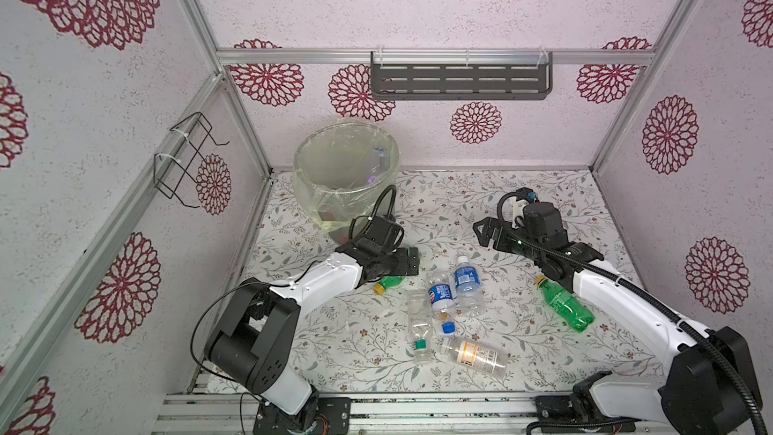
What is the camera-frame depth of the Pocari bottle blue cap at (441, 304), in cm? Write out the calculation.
Actual size ~ 17.1 cm
Edges: (438, 271), (444, 336)
Size in the image = sqrt((444 - 438)**2 + (336 - 271)**2) = 65 px
Focal length ~ 350 px
Depth = focal length * actual size / size in the image = 350 * 17.1 / 65 = 92.1 cm
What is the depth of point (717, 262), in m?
0.79
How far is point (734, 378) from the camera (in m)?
0.38
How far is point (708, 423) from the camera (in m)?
0.41
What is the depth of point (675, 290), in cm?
91.1
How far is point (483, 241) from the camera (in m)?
0.76
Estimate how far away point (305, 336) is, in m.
0.87
